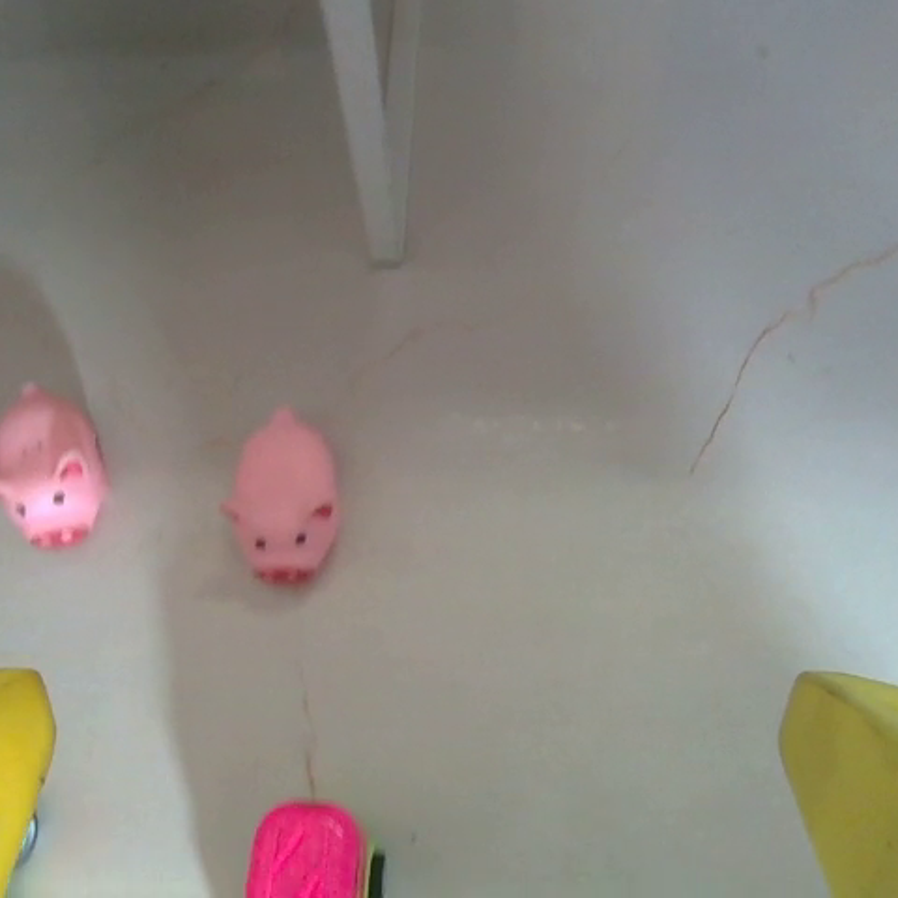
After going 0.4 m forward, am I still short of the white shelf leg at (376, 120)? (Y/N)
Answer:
N
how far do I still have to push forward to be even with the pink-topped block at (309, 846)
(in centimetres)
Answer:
3.6 cm more.
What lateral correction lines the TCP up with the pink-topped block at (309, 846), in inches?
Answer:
0.9 in left to line up with the pink-topped block at (309, 846).
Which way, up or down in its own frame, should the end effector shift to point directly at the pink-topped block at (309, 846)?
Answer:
In the gripper's frame, pointing straight at the pink-topped block at (309, 846) requires the gripper to move down.
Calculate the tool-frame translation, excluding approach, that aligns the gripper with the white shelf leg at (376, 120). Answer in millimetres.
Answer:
The alignment correction needed for the white shelf leg at (376, 120) in the gripper's own frame is 12 mm left and 62 mm up.
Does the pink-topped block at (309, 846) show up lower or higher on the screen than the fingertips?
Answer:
In the image, the pink-topped block at (309, 846) appears lower than the fingertips.
